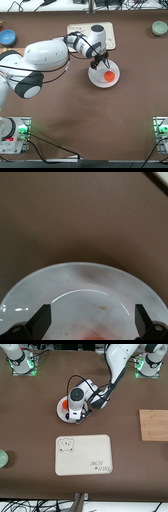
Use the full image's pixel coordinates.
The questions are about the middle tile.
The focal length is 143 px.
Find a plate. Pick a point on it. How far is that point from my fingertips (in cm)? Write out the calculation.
Where the fingertips would meet: pixel (93, 307), depth ≈ 16.4 cm
Plate: pixel (82, 281), depth ≈ 17.5 cm
Ahead = object depth − fingertip depth = 17.5 − 16.4 = 1.1 cm
Right of the fingertips ≈ -1.4 cm
Down from the fingertips ≈ -2.8 cm
Distance = √(ahead² + right² + down²) = √(1.1² + (-1.4)² + (-2.8)²) = 3.3 cm
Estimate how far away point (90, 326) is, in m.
0.202
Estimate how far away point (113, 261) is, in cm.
17.9
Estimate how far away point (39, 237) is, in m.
0.173
